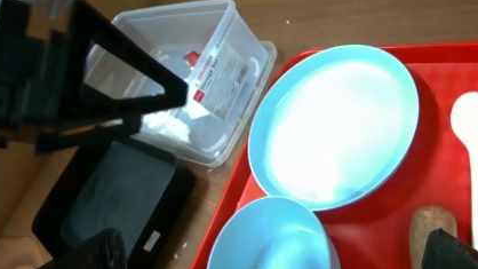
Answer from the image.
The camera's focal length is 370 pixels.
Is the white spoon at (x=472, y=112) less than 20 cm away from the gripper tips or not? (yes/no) no
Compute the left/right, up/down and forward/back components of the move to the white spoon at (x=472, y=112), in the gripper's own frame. right 16.3 cm, down 5.7 cm, forward 20.8 cm
